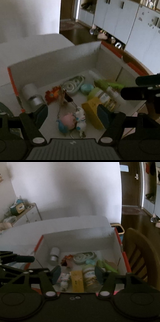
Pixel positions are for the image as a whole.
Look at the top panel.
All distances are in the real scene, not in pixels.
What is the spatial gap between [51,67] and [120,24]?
1879 mm

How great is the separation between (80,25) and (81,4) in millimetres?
560

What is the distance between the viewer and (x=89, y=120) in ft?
0.830

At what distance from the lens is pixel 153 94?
4.15 inches

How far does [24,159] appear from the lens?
1.57 inches

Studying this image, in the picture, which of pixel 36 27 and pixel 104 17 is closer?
pixel 36 27

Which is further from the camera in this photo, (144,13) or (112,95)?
(144,13)

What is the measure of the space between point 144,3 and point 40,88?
6.085 feet

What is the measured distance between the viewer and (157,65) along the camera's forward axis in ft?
4.738

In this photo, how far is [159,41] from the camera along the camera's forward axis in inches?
50.27

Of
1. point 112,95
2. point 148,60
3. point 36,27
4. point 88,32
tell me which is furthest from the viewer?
point 88,32

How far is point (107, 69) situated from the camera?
345 mm

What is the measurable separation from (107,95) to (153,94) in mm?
164

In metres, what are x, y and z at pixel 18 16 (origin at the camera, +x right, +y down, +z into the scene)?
(-0.567, -0.605, 0.856)

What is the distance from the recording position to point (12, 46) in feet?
1.381

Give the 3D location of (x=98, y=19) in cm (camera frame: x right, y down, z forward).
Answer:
(39.0, -123.2, 210.0)

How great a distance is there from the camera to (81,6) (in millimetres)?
2396
